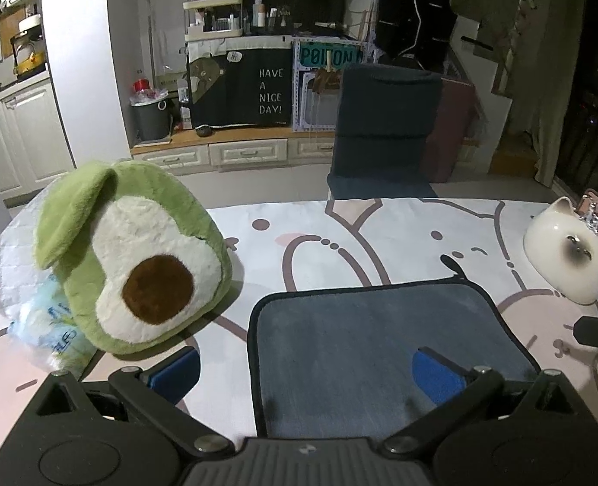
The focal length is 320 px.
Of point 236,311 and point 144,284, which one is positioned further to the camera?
point 236,311

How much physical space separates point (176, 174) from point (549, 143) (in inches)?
118.37

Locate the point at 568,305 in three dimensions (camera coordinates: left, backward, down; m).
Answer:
(-0.415, -0.361, 0.085)

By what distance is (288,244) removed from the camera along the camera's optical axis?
0.426 m

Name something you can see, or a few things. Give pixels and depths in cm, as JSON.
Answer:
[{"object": "cartoon-print tablecloth", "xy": [394, 236], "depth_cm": 45.0}, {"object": "avocado plush", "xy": [130, 257], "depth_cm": 25.9}, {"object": "dark chair", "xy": [387, 132], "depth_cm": 108.0}, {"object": "crinkled plastic packet", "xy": [48, 331], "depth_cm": 23.2}]

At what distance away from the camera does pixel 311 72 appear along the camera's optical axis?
1.680 metres

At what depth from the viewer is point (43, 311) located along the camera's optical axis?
0.236m

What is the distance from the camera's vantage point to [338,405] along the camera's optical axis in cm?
25.5

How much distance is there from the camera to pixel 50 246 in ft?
0.719

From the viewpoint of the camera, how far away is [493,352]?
293mm

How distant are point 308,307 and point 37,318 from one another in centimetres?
28.8

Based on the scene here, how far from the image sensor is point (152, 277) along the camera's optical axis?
0.270 meters

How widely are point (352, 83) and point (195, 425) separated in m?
1.041

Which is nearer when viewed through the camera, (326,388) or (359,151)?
(326,388)

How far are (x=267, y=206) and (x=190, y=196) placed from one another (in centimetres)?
18.1

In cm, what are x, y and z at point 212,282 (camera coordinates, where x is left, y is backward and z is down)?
(8.6, -31.0, 3.8)

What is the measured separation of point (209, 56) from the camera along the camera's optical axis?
159.2 centimetres

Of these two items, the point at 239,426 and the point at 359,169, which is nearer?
the point at 239,426
